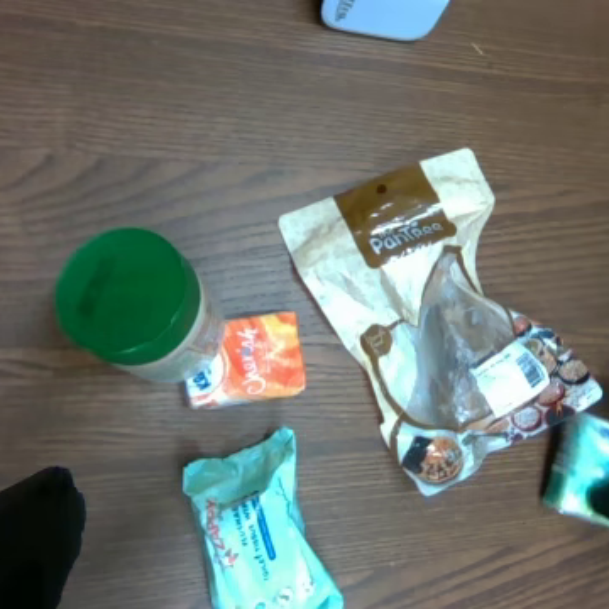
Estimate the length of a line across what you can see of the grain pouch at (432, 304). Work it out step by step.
Actual size ≈ 21.1 cm
Opposite edges: (368, 184), (508, 444)
Size in the image = sqrt((508 - 368)^2 + (444 - 184)^2) = 295 px
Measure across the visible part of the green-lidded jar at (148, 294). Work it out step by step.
Actual size ≈ 6.2 cm
Opposite edges: (109, 361), (175, 251)
Size in the image = sqrt((175 - 109)^2 + (361 - 251)^2) = 128 px
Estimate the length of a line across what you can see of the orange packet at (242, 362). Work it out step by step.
Actual size ≈ 5.2 cm
Opposite edges: (236, 320), (249, 402)
Size in the image = sqrt((249 - 236)^2 + (402 - 320)^2) = 83 px
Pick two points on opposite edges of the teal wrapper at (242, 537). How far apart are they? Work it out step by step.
Actual size ≈ 5.9 cm
Opposite edges: (205, 549), (301, 520)
Size in the image = sqrt((301 - 205)^2 + (549 - 520)^2) = 100 px
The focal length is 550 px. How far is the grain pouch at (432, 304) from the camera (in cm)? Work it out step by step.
Depth = focal length * actual size / size in the image = 550 * 21.1 / 295 = 39.3 cm
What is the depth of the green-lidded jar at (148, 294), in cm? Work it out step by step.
Depth = focal length * actual size / size in the image = 550 * 6.2 / 128 = 26.6 cm
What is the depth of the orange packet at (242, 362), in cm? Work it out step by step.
Depth = focal length * actual size / size in the image = 550 * 5.2 / 83 = 34.5 cm
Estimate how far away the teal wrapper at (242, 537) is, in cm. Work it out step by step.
Depth = focal length * actual size / size in the image = 550 * 5.9 / 100 = 32.5 cm
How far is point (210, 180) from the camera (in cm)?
37.4
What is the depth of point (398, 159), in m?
0.420
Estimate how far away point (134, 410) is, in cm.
34.4
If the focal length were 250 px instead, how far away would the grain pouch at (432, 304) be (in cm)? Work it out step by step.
Depth = focal length * actual size / size in the image = 250 * 21.1 / 295 = 17.9 cm
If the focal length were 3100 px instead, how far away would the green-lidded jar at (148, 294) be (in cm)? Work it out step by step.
Depth = focal length * actual size / size in the image = 3100 * 6.2 / 128 = 150.2 cm
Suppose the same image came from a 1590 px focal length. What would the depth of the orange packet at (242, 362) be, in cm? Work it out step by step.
Depth = focal length * actual size / size in the image = 1590 * 5.2 / 83 = 99.6 cm
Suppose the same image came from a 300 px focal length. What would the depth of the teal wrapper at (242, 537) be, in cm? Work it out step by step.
Depth = focal length * actual size / size in the image = 300 * 5.9 / 100 = 17.7 cm
